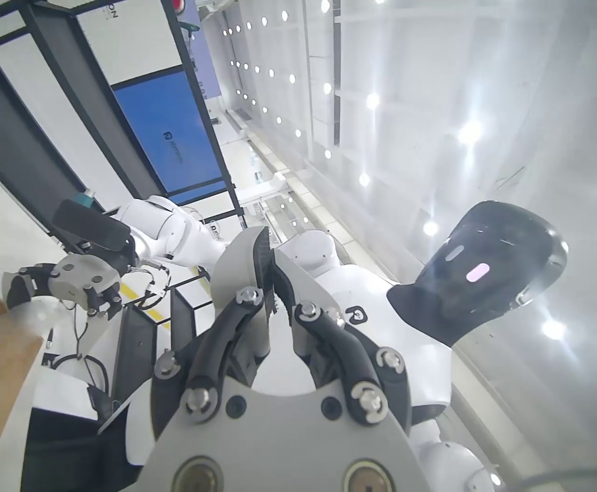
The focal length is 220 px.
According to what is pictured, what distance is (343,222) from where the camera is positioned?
17.583 ft

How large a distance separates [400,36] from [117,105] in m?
3.62

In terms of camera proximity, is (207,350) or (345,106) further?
(345,106)

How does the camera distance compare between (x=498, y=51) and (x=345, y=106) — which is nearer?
(x=498, y=51)

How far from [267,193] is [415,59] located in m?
3.72

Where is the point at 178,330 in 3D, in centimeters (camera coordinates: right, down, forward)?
(-73.7, 55.3, 152.2)

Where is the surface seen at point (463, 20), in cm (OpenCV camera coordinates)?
(186.7, -240.2, 203.6)

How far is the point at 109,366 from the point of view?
129.7 cm

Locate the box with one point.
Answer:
(10, 335)

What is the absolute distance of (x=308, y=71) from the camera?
4.25 meters

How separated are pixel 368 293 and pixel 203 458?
386 millimetres

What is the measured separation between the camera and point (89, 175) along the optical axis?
74.37 inches

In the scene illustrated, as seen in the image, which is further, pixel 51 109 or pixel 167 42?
pixel 167 42

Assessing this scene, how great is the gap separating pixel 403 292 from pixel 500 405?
4.19m

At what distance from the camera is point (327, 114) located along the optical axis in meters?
4.48

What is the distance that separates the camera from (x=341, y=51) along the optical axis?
11.711ft

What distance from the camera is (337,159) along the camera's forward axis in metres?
4.88

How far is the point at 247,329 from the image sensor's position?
92 mm
